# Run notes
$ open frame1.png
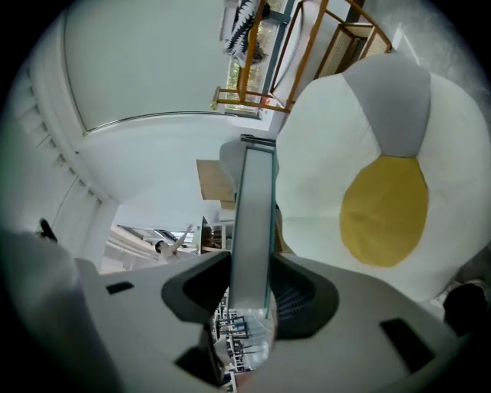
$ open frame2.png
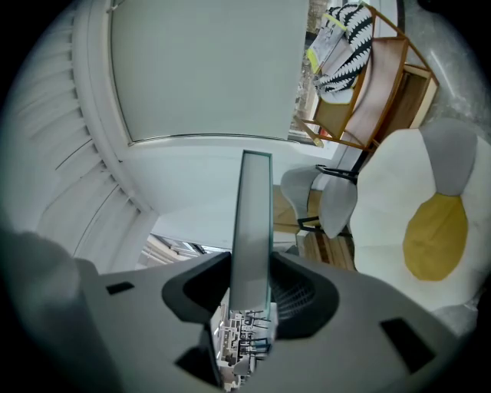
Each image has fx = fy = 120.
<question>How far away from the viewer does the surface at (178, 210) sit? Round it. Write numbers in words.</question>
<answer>One hundred fifty-six centimetres</answer>
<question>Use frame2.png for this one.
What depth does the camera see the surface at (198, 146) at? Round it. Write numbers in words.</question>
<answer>Eighty-six centimetres</answer>
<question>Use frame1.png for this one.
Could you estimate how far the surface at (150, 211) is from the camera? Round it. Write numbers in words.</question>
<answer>One hundred sixty-six centimetres</answer>
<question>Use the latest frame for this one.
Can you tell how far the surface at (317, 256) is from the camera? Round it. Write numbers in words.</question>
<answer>One hundred fifteen centimetres</answer>
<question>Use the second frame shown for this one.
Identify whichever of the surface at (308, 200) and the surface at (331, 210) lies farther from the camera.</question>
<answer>The surface at (308, 200)</answer>
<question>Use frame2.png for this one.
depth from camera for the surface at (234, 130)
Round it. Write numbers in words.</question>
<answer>Ninety-three centimetres</answer>
